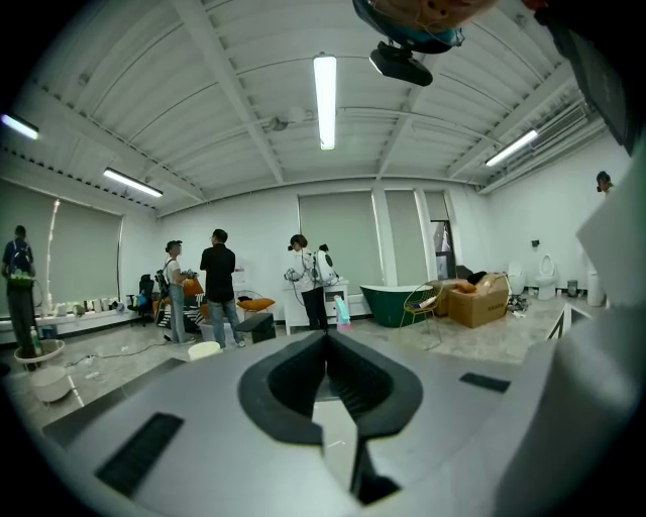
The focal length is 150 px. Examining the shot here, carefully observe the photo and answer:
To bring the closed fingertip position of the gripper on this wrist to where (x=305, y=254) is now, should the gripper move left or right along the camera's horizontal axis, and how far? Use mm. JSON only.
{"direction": "left", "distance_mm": 257}

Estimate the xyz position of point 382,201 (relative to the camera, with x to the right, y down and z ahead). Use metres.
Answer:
(1.153, -1.124, 2.838)

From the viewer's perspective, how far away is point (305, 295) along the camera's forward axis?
198.6 centimetres

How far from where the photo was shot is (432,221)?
291.4 cm

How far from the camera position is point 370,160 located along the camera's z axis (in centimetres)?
242.5

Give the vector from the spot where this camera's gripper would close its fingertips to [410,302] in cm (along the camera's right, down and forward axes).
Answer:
(115.6, 55.6, 175.1)

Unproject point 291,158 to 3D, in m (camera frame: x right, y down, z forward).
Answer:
(-0.552, -1.661, 2.246)

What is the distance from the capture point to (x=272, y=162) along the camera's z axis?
80.50 inches

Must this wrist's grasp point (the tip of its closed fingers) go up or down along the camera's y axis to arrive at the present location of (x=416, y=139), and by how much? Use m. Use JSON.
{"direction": "up", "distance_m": 1.901}

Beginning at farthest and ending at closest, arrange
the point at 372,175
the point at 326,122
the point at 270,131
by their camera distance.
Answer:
1. the point at 372,175
2. the point at 270,131
3. the point at 326,122

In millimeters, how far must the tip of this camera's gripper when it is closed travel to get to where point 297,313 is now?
2262

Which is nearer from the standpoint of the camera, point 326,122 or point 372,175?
point 326,122

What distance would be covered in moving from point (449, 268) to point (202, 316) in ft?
16.773

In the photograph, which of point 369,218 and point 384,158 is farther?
point 369,218

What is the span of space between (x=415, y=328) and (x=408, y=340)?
0.388m

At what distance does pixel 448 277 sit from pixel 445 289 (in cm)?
129.0

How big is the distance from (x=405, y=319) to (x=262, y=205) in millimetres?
3260

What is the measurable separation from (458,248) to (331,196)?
303.9 cm

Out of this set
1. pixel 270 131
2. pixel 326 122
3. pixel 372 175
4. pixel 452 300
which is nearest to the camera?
pixel 326 122

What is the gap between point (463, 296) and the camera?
1.644 metres

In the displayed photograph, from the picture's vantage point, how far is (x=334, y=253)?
290.3 centimetres

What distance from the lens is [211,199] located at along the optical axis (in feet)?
8.951

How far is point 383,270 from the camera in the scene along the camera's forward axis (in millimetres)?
2853

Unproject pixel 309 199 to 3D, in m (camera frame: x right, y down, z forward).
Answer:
(-0.304, -1.183, 2.973)

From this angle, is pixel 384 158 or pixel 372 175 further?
pixel 372 175

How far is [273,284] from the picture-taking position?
2743 millimetres

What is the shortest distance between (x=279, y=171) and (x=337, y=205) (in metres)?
1.284
